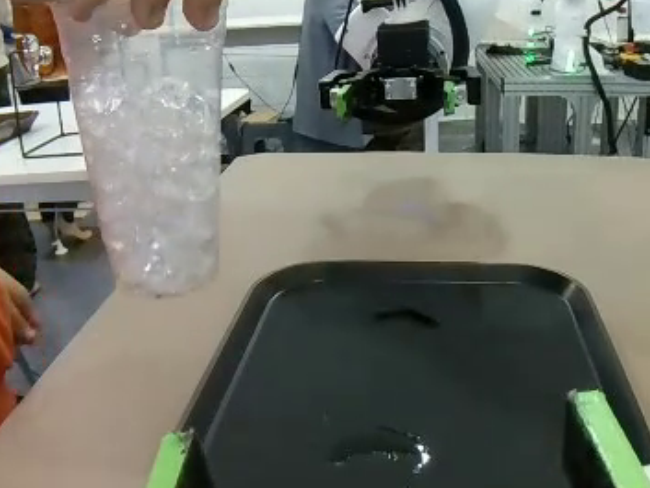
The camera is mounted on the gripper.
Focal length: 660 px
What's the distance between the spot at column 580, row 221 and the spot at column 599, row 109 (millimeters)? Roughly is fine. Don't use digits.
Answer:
One thousand eight hundred forty-eight millimetres.
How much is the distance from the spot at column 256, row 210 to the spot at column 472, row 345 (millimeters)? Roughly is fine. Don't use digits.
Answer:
Three hundred thirty-three millimetres.
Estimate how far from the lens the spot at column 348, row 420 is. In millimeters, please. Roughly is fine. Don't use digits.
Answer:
Three hundred eighty-four millimetres.
